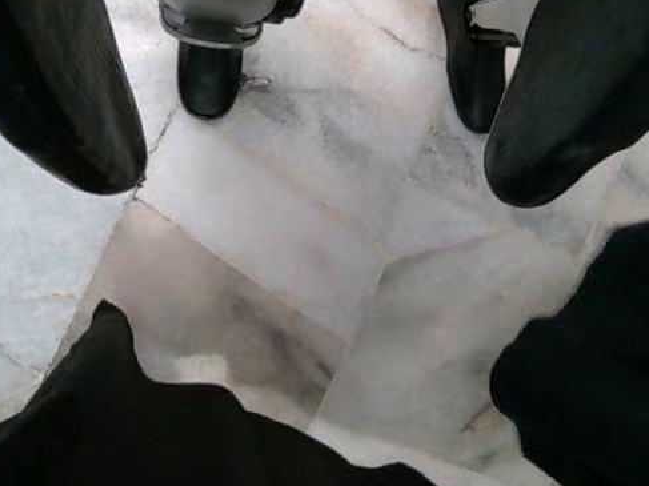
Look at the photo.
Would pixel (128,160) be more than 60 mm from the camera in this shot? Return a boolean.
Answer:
true
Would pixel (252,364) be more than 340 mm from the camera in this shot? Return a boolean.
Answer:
true
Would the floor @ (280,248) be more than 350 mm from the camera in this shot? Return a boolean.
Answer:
true
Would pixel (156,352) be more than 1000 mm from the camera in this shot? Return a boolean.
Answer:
false
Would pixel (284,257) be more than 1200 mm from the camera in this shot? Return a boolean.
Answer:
false
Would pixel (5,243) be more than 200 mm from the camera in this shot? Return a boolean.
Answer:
true
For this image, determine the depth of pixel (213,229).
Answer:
596 mm
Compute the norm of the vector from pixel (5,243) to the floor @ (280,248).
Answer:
298 mm
